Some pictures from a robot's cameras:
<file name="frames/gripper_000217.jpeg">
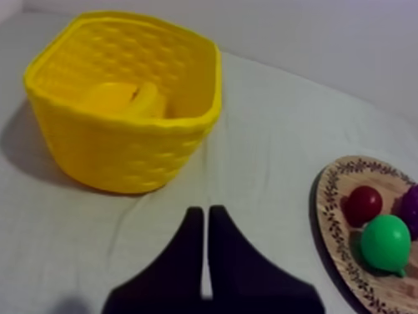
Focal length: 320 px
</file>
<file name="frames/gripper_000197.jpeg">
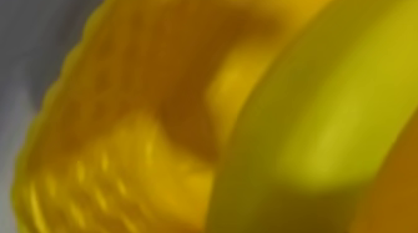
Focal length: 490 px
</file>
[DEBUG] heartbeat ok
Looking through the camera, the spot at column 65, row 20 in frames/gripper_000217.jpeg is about 630 mm away.
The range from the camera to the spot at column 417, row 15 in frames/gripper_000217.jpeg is 587 mm.
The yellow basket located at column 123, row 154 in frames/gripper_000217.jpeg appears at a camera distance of 290 mm.
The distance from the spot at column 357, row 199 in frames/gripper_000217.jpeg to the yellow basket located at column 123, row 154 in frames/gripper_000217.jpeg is 305 mm.
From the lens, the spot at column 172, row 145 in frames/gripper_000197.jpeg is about 260 mm away.
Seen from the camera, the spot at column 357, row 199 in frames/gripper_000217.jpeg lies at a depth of 400 mm.
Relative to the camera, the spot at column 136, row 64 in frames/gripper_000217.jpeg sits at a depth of 458 mm.
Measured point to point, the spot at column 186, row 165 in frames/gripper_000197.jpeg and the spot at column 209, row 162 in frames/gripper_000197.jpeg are 13 mm apart.
